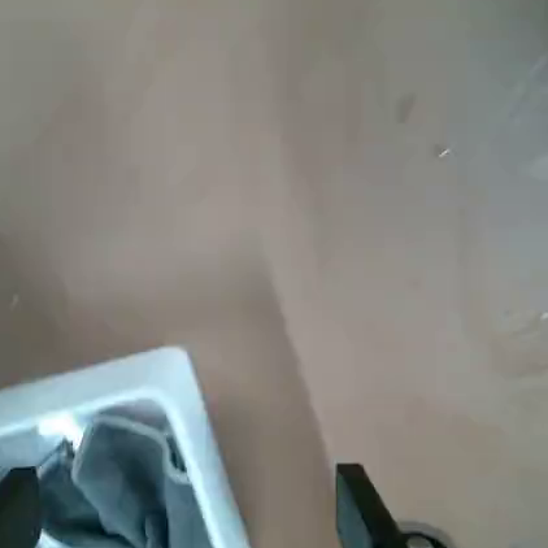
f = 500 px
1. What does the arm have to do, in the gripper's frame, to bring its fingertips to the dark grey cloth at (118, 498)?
58 mm to the left / 99 mm down / 159 mm forward.
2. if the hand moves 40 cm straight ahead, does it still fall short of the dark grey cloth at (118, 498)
Nope.
